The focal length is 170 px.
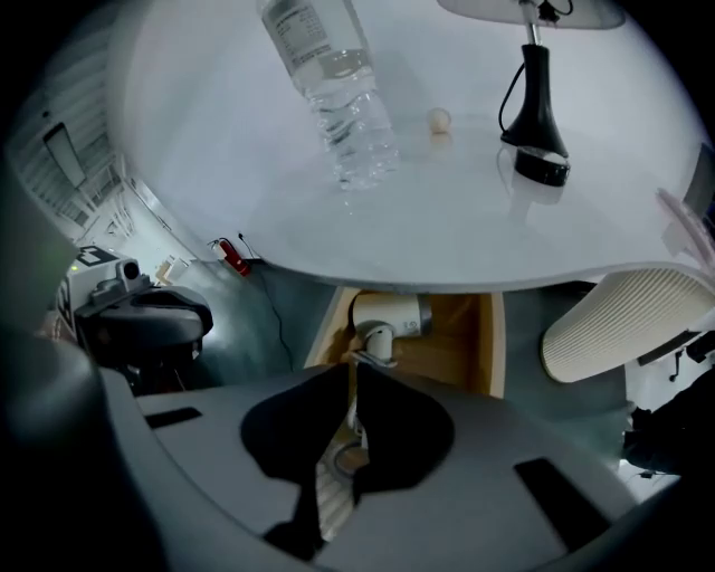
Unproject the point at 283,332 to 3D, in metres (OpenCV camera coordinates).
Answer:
(-0.521, 0.350, 1.097)

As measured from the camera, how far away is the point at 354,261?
93 mm

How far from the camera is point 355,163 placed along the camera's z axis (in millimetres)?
127

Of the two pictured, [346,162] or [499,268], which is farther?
[346,162]

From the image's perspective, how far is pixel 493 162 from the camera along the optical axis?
0.383 ft

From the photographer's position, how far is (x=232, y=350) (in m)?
1.130

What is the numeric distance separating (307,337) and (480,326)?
99.9cm

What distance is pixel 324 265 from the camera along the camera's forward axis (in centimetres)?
10.0

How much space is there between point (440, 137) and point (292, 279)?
4.433ft

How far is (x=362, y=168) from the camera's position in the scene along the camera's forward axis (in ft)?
0.429

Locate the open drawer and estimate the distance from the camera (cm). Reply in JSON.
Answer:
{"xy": [483, 334], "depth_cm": 18.6}

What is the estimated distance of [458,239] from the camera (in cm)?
7.9

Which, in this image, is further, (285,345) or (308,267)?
(285,345)

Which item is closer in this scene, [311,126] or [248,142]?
[311,126]

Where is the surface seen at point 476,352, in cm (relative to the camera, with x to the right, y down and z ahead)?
(16.7, 9.9, 20.1)

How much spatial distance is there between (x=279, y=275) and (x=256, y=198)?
719mm

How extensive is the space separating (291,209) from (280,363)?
42.77 inches

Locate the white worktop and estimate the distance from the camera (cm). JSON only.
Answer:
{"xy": [447, 241], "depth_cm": 8.1}

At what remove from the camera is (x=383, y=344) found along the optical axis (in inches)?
8.48
